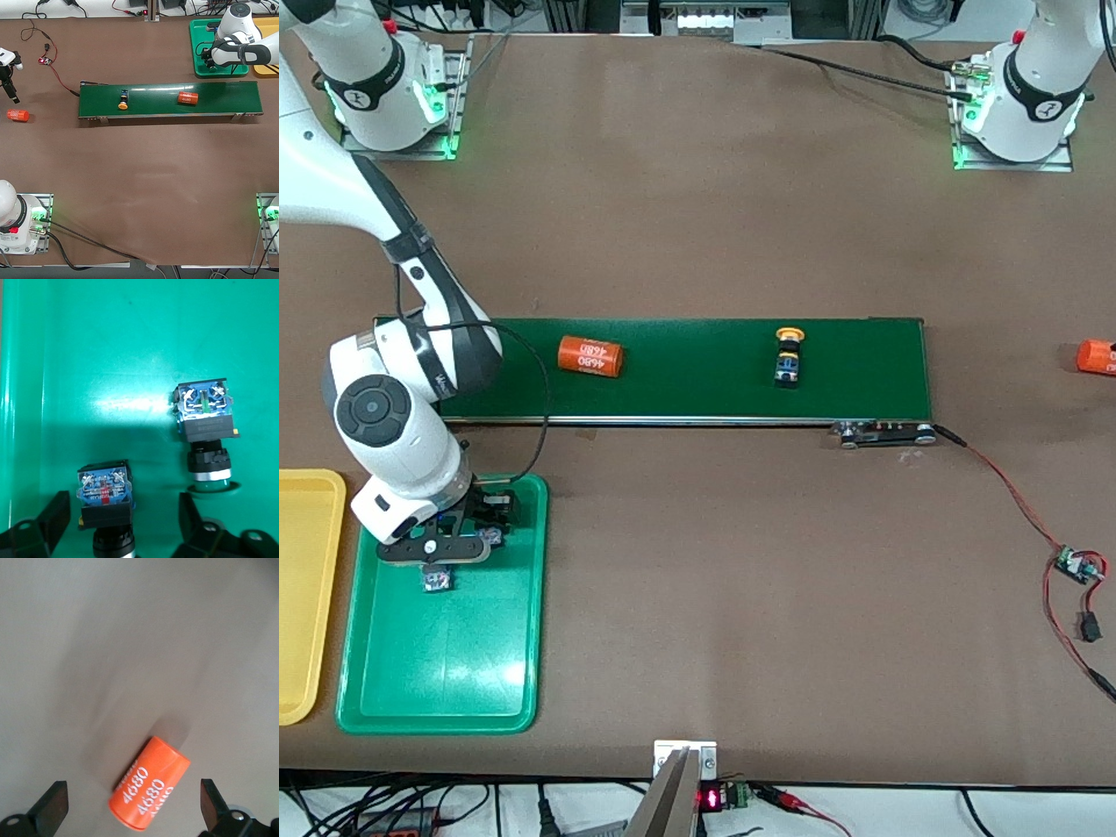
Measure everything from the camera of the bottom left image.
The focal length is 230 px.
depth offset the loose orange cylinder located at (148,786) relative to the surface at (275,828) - 11.4cm
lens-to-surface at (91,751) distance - 22.1cm
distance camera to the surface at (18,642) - 18.2cm
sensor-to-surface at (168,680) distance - 23.5cm
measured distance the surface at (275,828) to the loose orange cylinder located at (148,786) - 12.7cm
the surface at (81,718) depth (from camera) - 21.1cm
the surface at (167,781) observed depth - 20.8cm
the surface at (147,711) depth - 23.4cm
